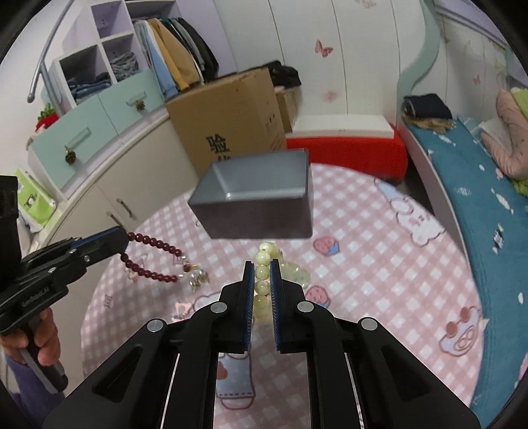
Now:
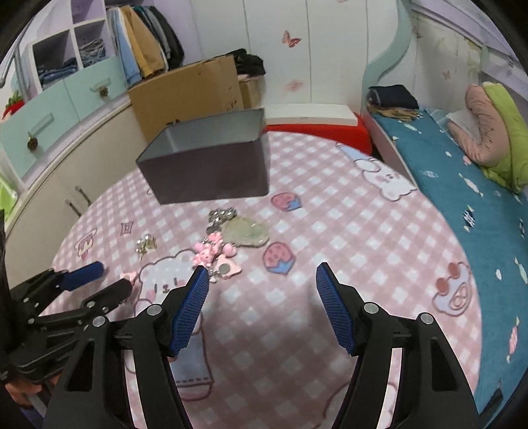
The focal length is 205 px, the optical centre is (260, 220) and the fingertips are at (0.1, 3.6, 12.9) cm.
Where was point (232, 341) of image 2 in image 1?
[274, 366]
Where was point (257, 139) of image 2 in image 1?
[305, 194]
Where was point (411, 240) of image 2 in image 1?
[431, 287]
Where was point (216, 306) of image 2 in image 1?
[263, 338]
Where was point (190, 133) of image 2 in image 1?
[240, 175]
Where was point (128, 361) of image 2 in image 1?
[174, 367]
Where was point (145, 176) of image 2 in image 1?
[197, 216]
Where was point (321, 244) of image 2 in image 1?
[353, 289]
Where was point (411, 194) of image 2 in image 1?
[438, 238]
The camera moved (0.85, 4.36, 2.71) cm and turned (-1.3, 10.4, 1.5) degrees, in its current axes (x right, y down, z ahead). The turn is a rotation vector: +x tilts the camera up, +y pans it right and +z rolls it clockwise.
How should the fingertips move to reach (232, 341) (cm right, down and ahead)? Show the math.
In image 1: (274, 366)
Lens distortion: too large to triangulate
Depth: about 13.1 cm
Right of the camera: about -2.1 cm
Down from the camera: about 9.0 cm
From the fingertips = (right, down, depth) - fingertips = (-2.1, 9.0, 13.1) - (0.1, 3.6, 12.9) = (-2.2, 5.4, 0.2) cm
If I closed now, would that point be between the fingertips? no
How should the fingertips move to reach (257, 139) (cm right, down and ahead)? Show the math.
In image 1: (305, 194)
Lens distortion: too large to triangulate
Depth: about 17.6 cm
Right of the camera: about -0.3 cm
Down from the camera: about -7.3 cm
From the fingertips = (right, down, depth) - fingertips = (-0.3, -7.3, 17.6) - (0.1, 3.6, 12.9) = (-0.4, -10.9, 4.7) cm
If I closed now, would that point be between the fingertips? no
